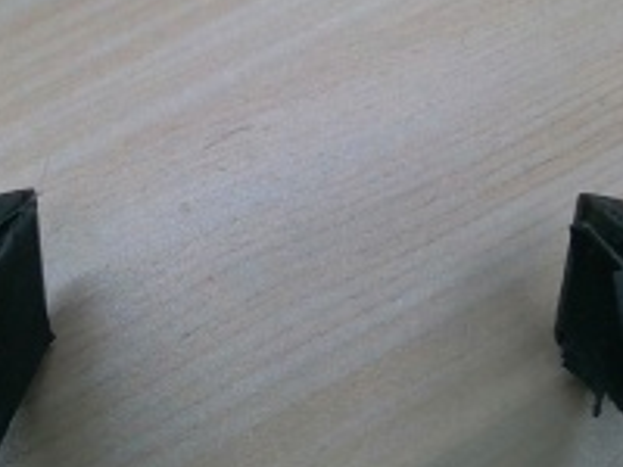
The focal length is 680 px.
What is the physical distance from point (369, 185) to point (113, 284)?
0.045m

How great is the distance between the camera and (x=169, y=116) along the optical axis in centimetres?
11.7

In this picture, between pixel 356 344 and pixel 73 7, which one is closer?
pixel 356 344

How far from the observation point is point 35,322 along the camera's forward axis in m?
0.084

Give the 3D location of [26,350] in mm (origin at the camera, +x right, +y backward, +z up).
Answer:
(-35, -81, -14)

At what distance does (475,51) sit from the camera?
0.129 meters

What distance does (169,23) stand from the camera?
0.415ft

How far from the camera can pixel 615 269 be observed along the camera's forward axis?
81 mm

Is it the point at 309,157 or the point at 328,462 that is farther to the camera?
the point at 309,157

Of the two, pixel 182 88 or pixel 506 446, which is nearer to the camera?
pixel 506 446

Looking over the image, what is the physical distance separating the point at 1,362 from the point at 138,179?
0.045m

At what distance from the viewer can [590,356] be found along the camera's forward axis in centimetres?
9.1

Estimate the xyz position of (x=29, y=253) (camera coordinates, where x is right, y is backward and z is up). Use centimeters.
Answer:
(-3.5, -8.0, -0.2)

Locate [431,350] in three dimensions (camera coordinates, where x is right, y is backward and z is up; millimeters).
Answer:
(17, -104, -17)

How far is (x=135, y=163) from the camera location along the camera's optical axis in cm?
11.3

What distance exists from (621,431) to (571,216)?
0.034 metres

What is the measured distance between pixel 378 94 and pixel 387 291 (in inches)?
1.48

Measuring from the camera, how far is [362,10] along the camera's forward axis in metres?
0.132

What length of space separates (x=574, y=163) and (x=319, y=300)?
0.051 metres

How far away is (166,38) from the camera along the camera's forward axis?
12.5 cm

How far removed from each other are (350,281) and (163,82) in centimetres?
5.0
